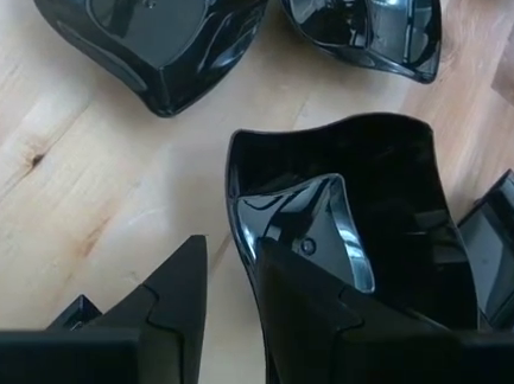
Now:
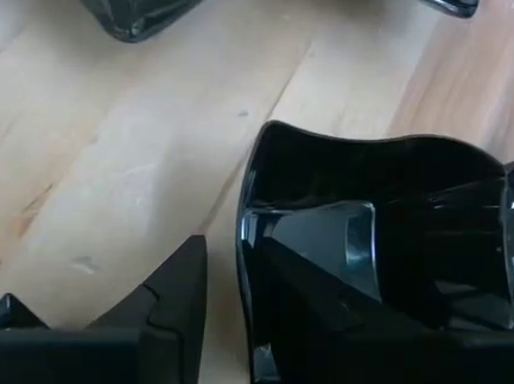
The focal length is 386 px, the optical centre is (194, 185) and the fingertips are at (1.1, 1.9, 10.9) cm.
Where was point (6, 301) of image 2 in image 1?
[80, 301]
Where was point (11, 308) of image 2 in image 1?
[83, 306]
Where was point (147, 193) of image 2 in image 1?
[177, 224]
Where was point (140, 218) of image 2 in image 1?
[172, 243]
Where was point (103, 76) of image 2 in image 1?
[145, 139]
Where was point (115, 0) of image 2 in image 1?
[154, 85]
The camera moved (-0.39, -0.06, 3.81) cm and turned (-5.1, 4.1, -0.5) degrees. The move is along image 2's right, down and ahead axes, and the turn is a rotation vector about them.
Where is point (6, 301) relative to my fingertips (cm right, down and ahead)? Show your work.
Same point in image 1: (80, 301)
Lens distortion: small
With the camera's turn undone = (80, 301) rotated by (5.1, -4.1, 0.5) degrees = (51, 266)
Shift in x = 51 - 6 = 45 px
Pixels from centre = 51 - 194 = -143 px
Depth = (focal length * move right - pixels from centre * move ahead) / shift = (386 * (-0.39) - (-143) * 3.81) / 45 = (-150.54 - (-544.83)) / 45 = 394.29 / 45 = 8.8 cm
Right of the camera = (x - centre x) * depth / focal length = (6 - 194) * 8.8 / 386 = -4.3 cm
Down from the camera = (y - centre y) * depth / focal length = (301 - 185) * 8.8 / 386 = 2.6 cm
From the fingertips = (right, down, depth) - fingertips = (-4.3, 2.6, 8.8) - (1.1, 1.9, 10.9) = (-5.4, 0.7, -2.1) cm
Would the fingertips close on that exact spot? no
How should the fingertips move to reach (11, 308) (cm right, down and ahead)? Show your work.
Same point in image 1: (83, 306)
Lens distortion: small
With the camera's turn undone = (83, 306) rotated by (5.1, -4.1, 0.5) degrees = (55, 270)
Shift in x = 55 - 11 = 44 px
Pixels from centre = 55 - 194 = -139 px
Depth = (focal length * move right - pixels from centre * move ahead) / shift = (386 * (-0.39) - (-139) * 3.81) / 44 = (-150.54 - (-529.59)) / 44 = 379.05 / 44 = 8.6 cm
Right of the camera = (x - centre x) * depth / focal length = (11 - 194) * 8.6 / 386 = -4.1 cm
Down from the camera = (y - centre y) * depth / focal length = (308 - 185) * 8.6 / 386 = 2.7 cm
From the fingertips = (right, down, depth) - fingertips = (-4.1, 2.7, 8.6) - (1.1, 1.9, 10.9) = (-5.2, 0.8, -2.3) cm
Would the fingertips close on that exact spot? no
